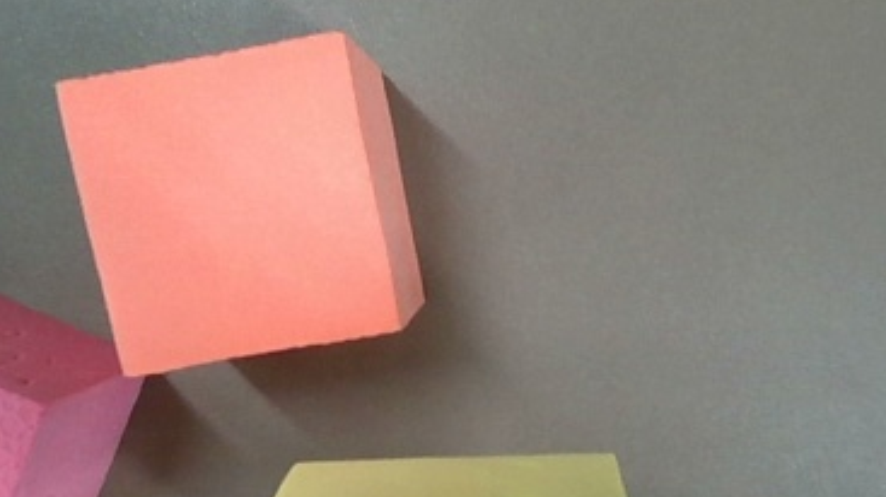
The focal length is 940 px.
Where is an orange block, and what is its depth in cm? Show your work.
Position in the image: (240, 182)
Edges: (215, 56), (269, 350)
Size in pixels = √((269 − 215)² + (350 − 56)²) = 299 px
Real size ≈ 6.0 cm
Distance = focal length × real size / size in pixels = 940 × 6.0 / 299 = 18.9 cm
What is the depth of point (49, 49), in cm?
24.6
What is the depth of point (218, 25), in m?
0.245
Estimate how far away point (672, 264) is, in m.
0.250
